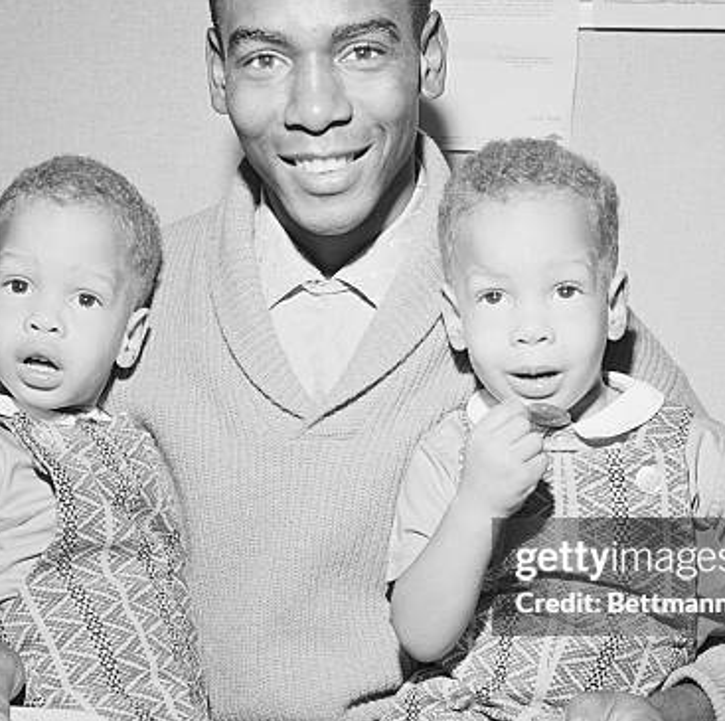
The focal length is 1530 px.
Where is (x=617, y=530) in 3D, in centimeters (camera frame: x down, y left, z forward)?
(11, -16, 97)

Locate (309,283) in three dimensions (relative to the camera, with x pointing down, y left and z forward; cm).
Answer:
(-6, 4, 114)

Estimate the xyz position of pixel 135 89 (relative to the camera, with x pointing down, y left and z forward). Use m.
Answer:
(-0.23, 0.19, 1.27)

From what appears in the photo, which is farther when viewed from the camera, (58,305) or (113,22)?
(113,22)

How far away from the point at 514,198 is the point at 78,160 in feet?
1.06

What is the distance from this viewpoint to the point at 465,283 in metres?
0.98

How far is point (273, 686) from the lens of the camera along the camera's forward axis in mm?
1095

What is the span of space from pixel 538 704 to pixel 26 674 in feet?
1.08

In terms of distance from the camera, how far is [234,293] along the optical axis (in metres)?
1.12

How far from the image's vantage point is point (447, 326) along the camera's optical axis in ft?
3.36

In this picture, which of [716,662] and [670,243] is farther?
[670,243]

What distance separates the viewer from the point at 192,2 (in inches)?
49.8

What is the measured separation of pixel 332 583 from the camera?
1.09 metres

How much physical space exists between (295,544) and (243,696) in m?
0.12

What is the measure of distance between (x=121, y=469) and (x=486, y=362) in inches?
10.7

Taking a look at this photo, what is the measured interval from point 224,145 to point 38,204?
264 millimetres

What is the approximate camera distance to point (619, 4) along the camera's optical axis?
1187mm

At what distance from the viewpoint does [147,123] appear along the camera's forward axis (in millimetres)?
1277

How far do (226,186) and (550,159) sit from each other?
385 millimetres

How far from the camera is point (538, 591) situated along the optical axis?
969 mm
